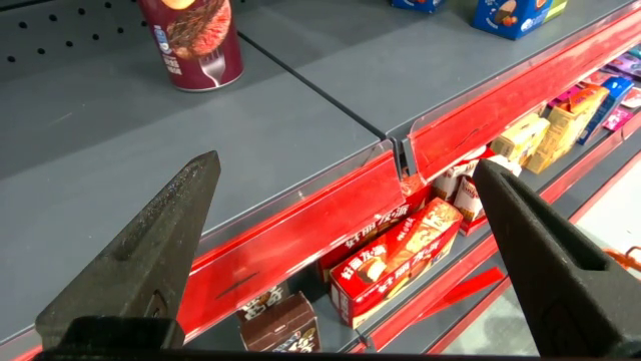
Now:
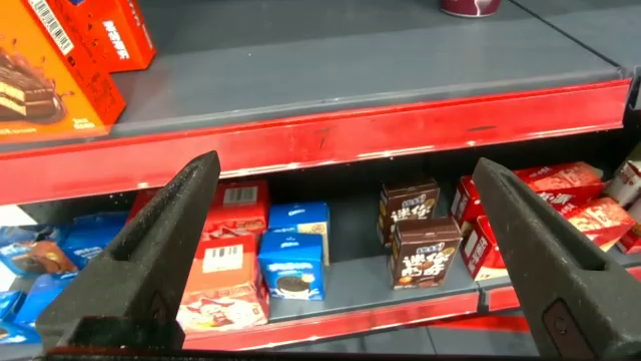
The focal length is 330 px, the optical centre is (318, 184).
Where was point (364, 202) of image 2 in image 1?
hidden
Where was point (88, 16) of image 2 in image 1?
out of view
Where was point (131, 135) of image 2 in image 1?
out of view
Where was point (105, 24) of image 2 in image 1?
out of view
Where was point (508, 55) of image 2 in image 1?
[251, 150]
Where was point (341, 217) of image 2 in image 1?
hidden
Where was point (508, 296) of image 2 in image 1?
[389, 328]
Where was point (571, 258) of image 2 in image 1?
on the gripper
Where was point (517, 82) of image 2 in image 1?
[260, 203]
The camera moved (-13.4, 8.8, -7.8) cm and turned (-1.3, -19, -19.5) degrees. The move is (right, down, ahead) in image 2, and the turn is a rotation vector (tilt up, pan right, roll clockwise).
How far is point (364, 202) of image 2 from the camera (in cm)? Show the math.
Match in image 1: hidden, so can't triangulate
Depth by eye ≈ 69.3 cm
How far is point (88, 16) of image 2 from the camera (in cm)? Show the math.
Match in image 1: out of view, so can't triangulate
Depth by eye ≈ 25.6 cm
